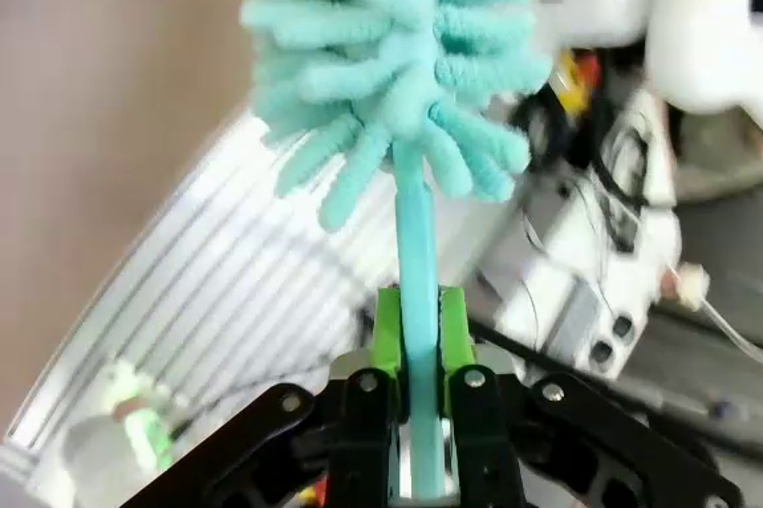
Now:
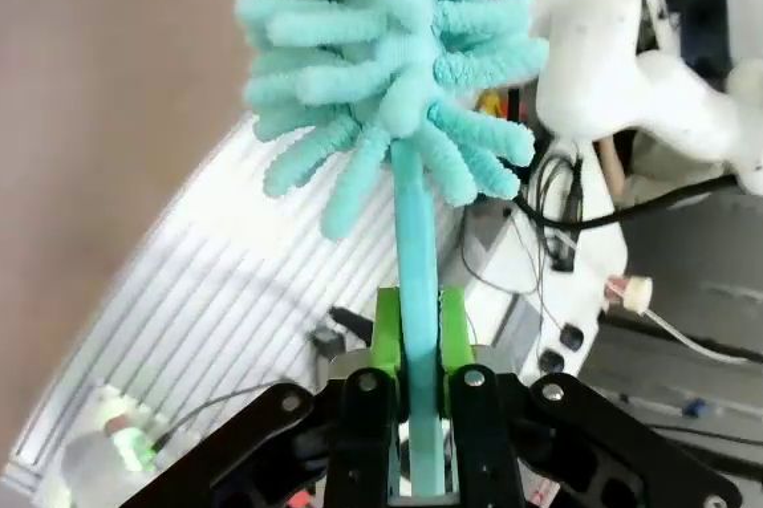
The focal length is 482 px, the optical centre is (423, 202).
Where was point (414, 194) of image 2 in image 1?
moved
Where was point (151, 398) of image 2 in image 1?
[171, 376]
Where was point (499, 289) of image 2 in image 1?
[561, 268]
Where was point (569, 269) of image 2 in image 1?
[629, 253]
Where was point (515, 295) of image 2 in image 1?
[576, 275]
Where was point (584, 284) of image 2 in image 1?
[641, 270]
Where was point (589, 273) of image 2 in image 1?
[647, 259]
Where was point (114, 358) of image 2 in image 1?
[130, 329]
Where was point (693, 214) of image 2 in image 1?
[731, 207]
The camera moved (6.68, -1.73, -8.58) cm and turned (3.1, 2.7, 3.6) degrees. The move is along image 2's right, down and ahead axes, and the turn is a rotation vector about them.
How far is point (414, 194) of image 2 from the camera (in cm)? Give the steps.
Match in image 1: it moved, so can't triangulate
Depth: about 11.8 cm
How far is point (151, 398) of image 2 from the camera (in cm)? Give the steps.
Match in image 1: (171, 376)
Lens distortion: too large to triangulate
Depth: about 56.2 cm
